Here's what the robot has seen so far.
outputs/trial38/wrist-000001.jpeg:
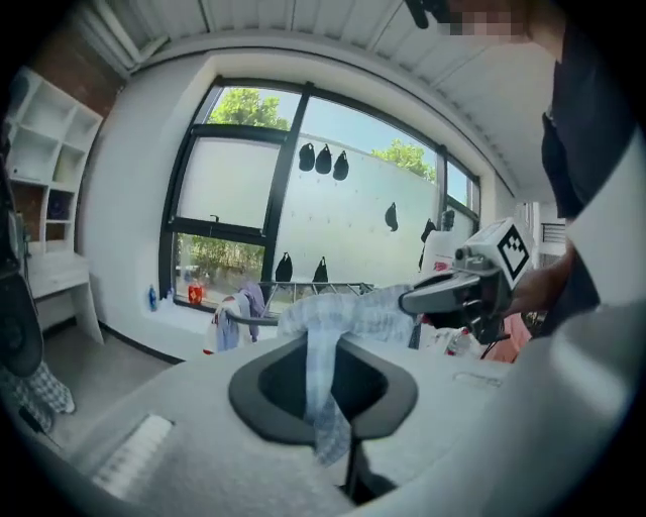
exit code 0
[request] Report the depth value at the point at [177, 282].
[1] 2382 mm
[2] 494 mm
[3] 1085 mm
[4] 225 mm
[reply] 3
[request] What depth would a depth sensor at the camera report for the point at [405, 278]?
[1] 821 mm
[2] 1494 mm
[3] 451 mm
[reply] 2
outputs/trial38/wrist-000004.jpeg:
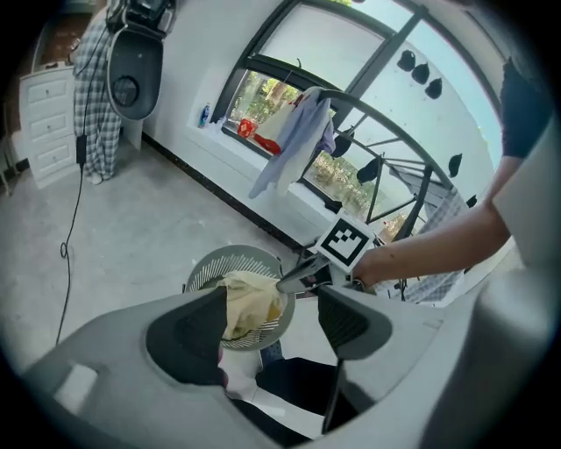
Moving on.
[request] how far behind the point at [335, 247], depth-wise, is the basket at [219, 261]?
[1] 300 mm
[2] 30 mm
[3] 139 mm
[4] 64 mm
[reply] 1
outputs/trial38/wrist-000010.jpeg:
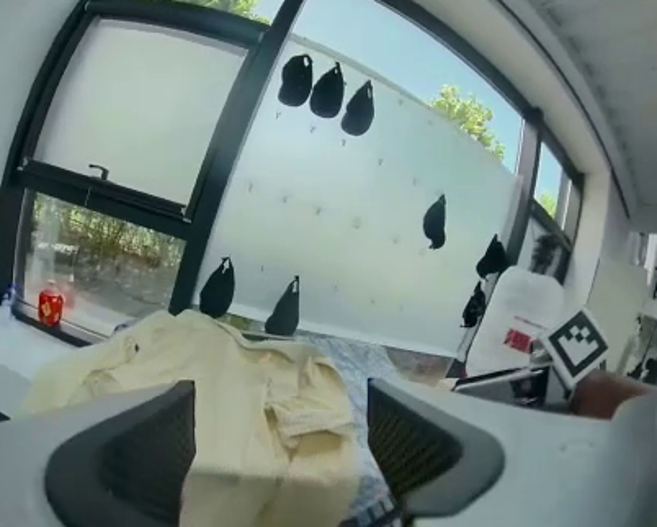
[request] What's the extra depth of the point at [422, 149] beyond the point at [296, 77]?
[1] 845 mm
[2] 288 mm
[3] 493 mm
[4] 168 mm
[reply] 2
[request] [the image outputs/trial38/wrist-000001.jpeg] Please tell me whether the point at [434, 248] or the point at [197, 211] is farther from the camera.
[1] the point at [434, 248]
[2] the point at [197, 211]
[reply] 2
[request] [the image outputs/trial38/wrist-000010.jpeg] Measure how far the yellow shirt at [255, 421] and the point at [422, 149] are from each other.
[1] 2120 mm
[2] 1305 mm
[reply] 2
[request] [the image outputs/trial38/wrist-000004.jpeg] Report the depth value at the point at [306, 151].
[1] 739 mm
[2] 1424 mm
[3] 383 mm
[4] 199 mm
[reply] 3
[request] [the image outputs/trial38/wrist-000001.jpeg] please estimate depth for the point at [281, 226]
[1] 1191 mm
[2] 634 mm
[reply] 1
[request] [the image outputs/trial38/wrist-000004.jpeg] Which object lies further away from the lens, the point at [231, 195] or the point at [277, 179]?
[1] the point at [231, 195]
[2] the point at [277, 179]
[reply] 1
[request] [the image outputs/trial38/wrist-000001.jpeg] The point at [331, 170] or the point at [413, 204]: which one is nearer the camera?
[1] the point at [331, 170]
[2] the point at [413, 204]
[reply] 1
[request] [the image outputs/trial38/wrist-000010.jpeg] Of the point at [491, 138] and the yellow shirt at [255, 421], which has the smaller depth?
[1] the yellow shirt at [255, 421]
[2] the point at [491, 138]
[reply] 1
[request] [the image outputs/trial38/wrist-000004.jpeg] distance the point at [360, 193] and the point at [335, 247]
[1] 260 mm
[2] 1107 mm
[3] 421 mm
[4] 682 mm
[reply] 2
